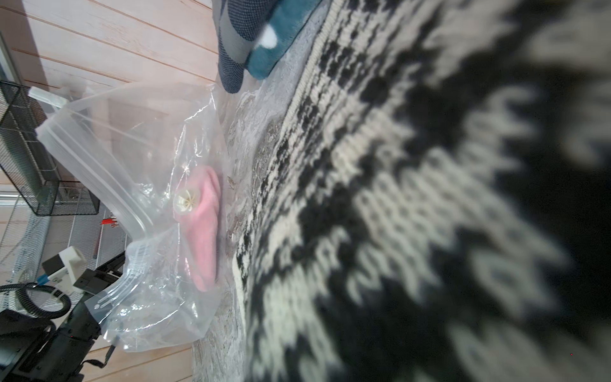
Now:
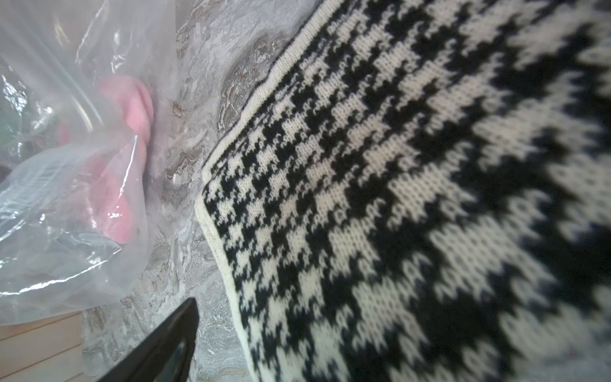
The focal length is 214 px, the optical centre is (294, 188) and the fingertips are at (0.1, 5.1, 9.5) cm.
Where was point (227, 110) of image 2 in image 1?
[256, 181]
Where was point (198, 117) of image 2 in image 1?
[242, 188]
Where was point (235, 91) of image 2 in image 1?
[259, 166]
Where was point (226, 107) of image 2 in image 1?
[255, 179]
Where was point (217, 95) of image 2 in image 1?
[250, 170]
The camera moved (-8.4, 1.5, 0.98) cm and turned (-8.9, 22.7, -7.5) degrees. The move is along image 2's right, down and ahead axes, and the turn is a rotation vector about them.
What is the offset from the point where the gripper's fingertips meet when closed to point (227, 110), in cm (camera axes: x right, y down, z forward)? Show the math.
Same point in image 1: (256, 181)
Lens distortion: small
Corrected for the turn = (256, 181) rotated by (8.9, -22.7, 7.5) degrees = (158, 130)
Parallax in x = 158 - 227 = -69 px
Pixels from centre = 158 - 294 = -136 px
Depth = (focal length · move right - pixels from centre · move ahead) / parallax = (214 · (-8.4) - (-136) · 0.98) / (-69) = (-1797.6 - (-133.28)) / (-69) = -1664.32 / (-69) = 24.1 cm
Right of the camera ≈ -7.6 cm
Down from the camera ≈ -8.2 cm
From the fingertips = (right, down, depth) - fingertips = (-7.6, -8.2, 24.1) - (0.1, 5.1, 9.5) = (-7.7, -13.3, 14.6) cm
Between the fingers? no
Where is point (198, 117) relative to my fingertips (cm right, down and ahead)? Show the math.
Same point in image 1: (242, 188)
Lens distortion: small
Corrected for the turn = (242, 188) rotated by (8.9, -22.7, 7.5) degrees = (138, 136)
Parallax in x = 138 - 198 = -60 px
Pixels from centre = 138 - 294 = -156 px
Depth = (focal length · move right - pixels from centre · move ahead) / parallax = (214 · (-8.4) - (-156) · 0.98) / (-60) = (-1797.6 - (-152.88)) / (-60) = -1644.72 / (-60) = 27.4 cm
Right of the camera ≈ -12.3 cm
Down from the camera ≈ -8.5 cm
From the fingertips = (right, down, depth) - fingertips = (-12.3, -8.5, 27.4) - (0.1, 5.1, 9.5) = (-12.4, -13.6, 17.9) cm
Between the fingers? no
